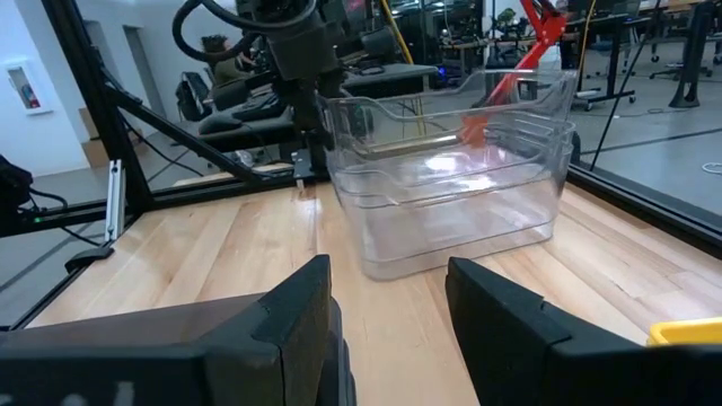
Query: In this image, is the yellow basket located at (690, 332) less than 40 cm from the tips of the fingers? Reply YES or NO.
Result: YES
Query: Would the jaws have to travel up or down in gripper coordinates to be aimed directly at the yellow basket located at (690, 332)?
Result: down
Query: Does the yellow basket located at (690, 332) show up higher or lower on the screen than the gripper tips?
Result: lower
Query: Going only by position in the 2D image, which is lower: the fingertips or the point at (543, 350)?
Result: the point at (543, 350)
